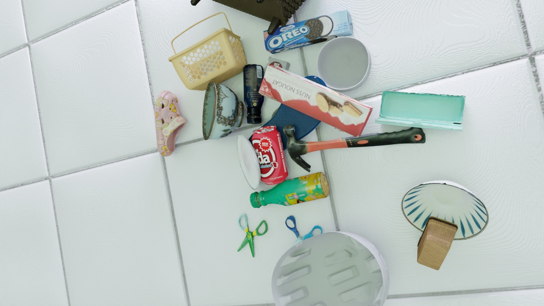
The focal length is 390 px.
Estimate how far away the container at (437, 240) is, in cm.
87.5
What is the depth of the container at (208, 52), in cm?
107.9
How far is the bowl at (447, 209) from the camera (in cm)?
87.3
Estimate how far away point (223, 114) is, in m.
1.024
